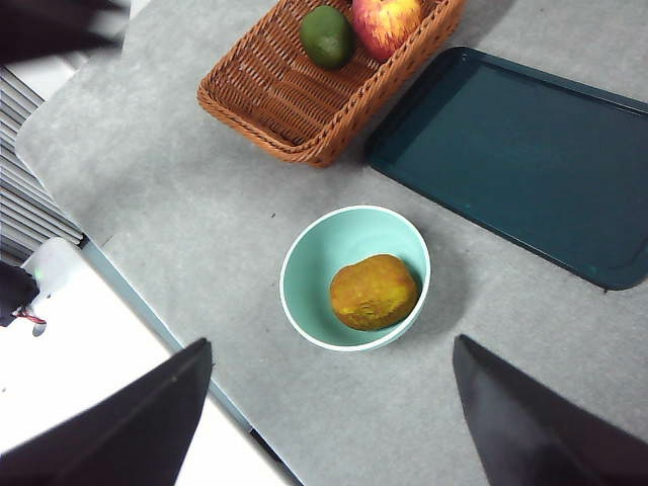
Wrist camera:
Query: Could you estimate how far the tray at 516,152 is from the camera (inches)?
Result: 16 in.
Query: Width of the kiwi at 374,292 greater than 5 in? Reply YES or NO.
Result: NO.
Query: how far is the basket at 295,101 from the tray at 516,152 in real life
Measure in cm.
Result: 25 cm.
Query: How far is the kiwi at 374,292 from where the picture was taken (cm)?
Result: 35 cm.
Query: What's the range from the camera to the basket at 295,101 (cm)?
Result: 52 cm.
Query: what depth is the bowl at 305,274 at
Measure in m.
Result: 0.39 m.
